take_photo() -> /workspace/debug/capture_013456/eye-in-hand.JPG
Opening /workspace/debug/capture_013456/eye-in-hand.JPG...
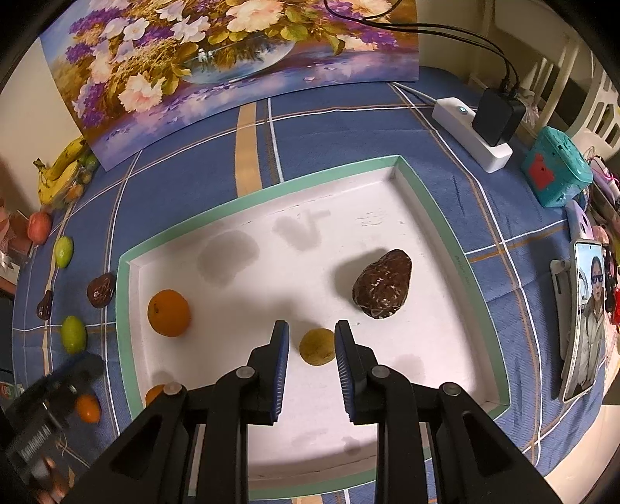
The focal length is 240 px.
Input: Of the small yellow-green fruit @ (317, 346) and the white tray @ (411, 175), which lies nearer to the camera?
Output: small yellow-green fruit
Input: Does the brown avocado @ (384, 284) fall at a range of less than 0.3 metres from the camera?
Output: Yes
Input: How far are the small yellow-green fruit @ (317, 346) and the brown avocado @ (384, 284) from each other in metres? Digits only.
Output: 0.06
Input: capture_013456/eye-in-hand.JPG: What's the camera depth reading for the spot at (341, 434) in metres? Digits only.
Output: 0.14
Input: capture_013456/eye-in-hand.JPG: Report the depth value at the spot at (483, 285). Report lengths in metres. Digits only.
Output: 0.16
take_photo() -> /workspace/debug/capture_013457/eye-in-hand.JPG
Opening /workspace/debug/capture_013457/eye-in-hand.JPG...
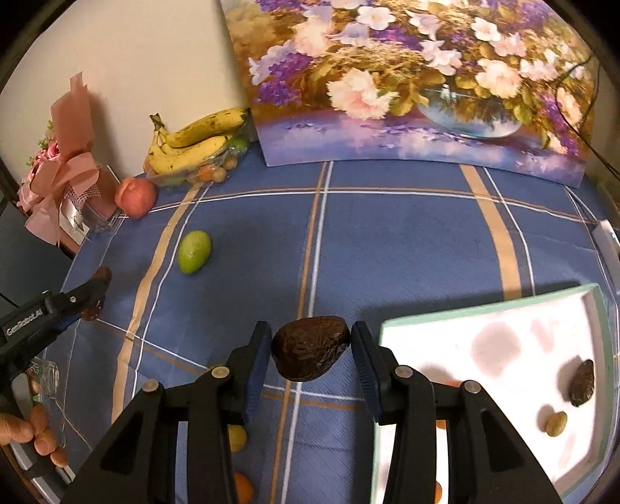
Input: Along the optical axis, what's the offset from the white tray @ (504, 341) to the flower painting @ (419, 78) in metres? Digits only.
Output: 0.05
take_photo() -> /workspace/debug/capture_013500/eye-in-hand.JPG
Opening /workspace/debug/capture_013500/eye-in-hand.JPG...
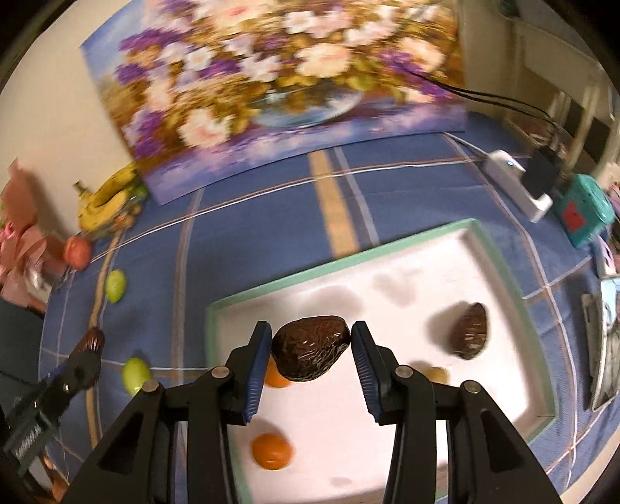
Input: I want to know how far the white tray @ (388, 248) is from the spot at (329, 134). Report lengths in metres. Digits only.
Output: 0.22
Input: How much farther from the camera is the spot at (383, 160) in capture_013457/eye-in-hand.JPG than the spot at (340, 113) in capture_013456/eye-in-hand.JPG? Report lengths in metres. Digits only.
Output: 0.04
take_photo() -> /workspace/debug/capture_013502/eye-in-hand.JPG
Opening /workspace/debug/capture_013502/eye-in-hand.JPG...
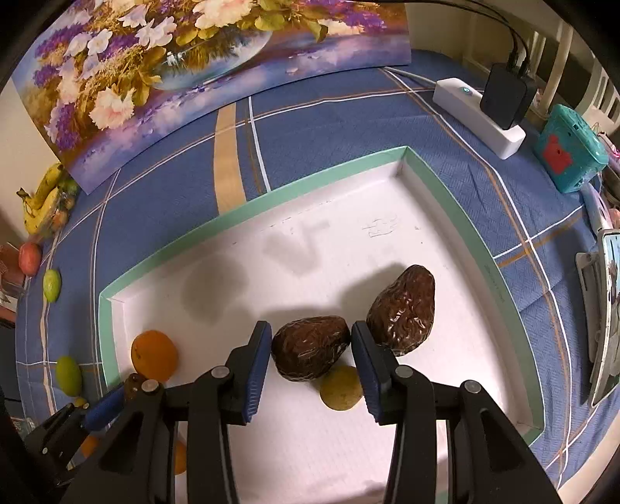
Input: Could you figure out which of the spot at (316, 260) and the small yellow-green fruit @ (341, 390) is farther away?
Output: spot at (316, 260)
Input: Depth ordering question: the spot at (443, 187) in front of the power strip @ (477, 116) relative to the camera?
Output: Yes
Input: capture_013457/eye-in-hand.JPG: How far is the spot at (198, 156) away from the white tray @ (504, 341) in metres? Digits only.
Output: 0.44
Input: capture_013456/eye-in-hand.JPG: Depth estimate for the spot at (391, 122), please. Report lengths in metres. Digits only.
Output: 0.24
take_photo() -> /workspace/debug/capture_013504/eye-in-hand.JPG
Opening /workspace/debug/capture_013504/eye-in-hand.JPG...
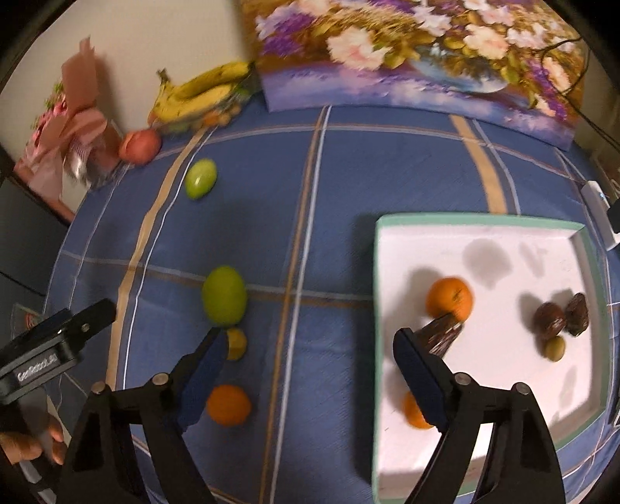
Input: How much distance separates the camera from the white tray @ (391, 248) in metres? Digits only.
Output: 0.20
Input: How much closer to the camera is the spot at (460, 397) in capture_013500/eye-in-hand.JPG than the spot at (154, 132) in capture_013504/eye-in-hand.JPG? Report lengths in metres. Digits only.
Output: 0.27
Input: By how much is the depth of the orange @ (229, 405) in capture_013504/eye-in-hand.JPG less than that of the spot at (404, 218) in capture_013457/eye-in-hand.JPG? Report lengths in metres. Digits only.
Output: 0.09
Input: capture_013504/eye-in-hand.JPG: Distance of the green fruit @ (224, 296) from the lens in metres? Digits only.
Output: 0.18
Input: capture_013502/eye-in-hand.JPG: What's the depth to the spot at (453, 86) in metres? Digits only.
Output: 0.17
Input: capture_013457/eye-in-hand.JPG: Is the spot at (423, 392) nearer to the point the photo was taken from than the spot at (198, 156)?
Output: Yes
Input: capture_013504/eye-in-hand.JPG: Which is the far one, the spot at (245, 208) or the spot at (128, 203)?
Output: spot at (128, 203)
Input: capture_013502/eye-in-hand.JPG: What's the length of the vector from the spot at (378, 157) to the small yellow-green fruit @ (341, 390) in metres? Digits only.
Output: 0.15
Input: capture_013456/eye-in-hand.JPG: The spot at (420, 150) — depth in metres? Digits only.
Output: 0.22
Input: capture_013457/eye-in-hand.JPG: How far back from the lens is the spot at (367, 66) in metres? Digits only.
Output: 0.20
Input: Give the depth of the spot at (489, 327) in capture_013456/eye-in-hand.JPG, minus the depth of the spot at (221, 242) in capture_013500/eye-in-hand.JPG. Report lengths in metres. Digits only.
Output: -0.16
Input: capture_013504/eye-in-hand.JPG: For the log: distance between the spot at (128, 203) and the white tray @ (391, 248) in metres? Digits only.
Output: 0.41
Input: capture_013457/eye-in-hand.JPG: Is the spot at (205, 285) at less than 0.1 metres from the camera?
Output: No
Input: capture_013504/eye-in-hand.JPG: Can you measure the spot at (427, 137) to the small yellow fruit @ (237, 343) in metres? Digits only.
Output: 0.31
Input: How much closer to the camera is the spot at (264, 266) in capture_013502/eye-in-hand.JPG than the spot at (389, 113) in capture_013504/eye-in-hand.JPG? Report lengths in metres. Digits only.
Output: 0.11
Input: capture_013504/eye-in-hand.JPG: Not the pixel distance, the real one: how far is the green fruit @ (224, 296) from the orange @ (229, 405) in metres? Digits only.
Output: 0.09
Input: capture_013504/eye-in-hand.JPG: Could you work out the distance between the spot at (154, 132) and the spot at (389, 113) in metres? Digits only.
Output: 0.42
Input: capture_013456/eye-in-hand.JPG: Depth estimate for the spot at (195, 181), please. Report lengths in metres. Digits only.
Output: 0.23
